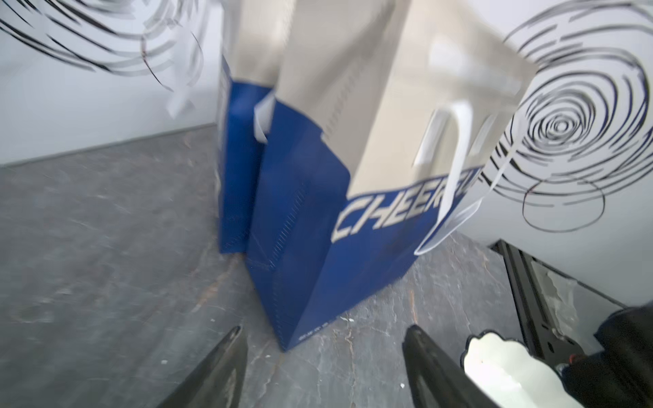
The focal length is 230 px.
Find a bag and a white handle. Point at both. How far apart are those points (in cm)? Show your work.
Bag: at (402, 85), depth: about 10.1 cm
White handle: at (264, 108), depth: about 18.4 cm
Gap in the image plane: about 8.7 cm
Depth gap = 18.4 - 10.1 = 8.3 cm
Straight-line distance = sqrt(gap in the image plane^2 + depth gap^2) = sqrt(8.7^2 + 8.3^2) = 12.0 cm
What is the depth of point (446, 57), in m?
0.107
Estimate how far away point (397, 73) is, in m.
0.097
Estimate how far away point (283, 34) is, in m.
0.178
